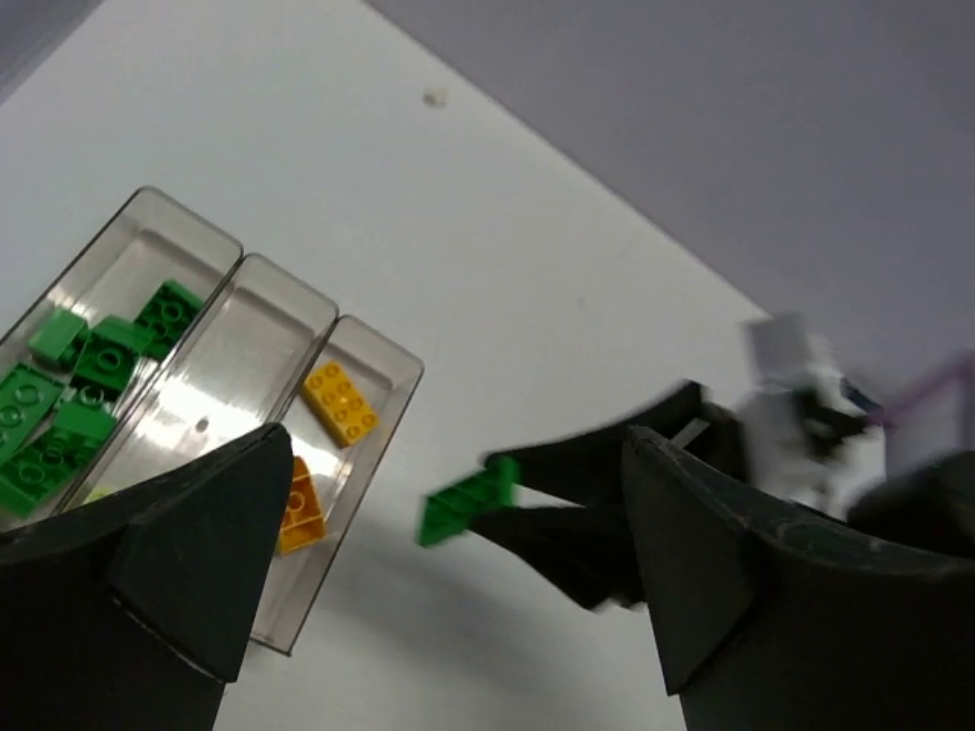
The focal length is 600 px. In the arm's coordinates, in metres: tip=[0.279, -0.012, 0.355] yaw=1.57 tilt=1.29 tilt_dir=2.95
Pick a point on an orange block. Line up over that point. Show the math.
Orange block: at (302, 524)
Spot straight below the gripper: (215, 535)
Error right in the image ~ 0.051 m
Error up in the image ~ 0.007 m
Image right, in the arm's axes = (cos(yaw), sin(yaw)) = (cos(1.57), sin(1.57)) = (0.001, 1.000)
Image up, in the arm's axes = (-sin(yaw), cos(yaw)) = (-1.000, 0.001)
Move = error right * image right + error up * image up = 0.051 * (0.001, 1.000) + 0.007 * (-1.000, 0.001) = (-0.007, 0.051) m
Goal = tip + move = (0.279, -0.012) + (-0.007, 0.051) = (0.272, 0.039) m
Length of the move = sqrt((-0.007)**2 + 0.051**2) = 0.051 m
Lined up already (within 0.02 m)? 0.051 >= 0.02, so no
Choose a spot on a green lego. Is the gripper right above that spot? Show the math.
Green lego: at (485, 491)
Spot straight below the gripper: (215, 535)
Error right in the image ~ 0.101 m
Error up in the image ~ 0.014 m
Image right, in the arm's axes = (cos(yaw), sin(yaw)) = (cos(1.57), sin(1.57)) = (0.001, 1.000)
Image up, in the arm's axes = (-sin(yaw), cos(yaw)) = (-1.000, 0.001)
Move = error right * image right + error up * image up = 0.101 * (0.001, 1.000) + 0.014 * (-1.000, 0.001) = (-0.014, 0.101) m
Goal = tip + move = (0.279, -0.012) + (-0.014, 0.101) = (0.265, 0.089) m
Length of the move = sqrt((-0.014)**2 + 0.101**2) = 0.102 m
Lined up (within 0.02 m)? 0.102 >= 0.02, so no
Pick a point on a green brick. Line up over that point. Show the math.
Green brick: at (58, 341)
Spot straight below the gripper: (215, 535)
Error right in the image ~ -0.116 m
Error up in the image ~ 0.110 m
Image right, in the arm's axes = (cos(yaw), sin(yaw)) = (cos(1.57), sin(1.57)) = (0.001, 1.000)
Image up, in the arm's axes = (-sin(yaw), cos(yaw)) = (-1.000, 0.001)
Move = error right * image right + error up * image up = -0.116 * (0.001, 1.000) + 0.110 * (-1.000, 0.001) = (-0.110, -0.116) m
Goal = tip + move = (0.279, -0.012) + (-0.110, -0.116) = (0.169, -0.128) m
Length of the move = sqrt((-0.110)**2 + (-0.116)**2) = 0.160 m
Lined up already (within 0.02 m)? 0.160 >= 0.02, so no
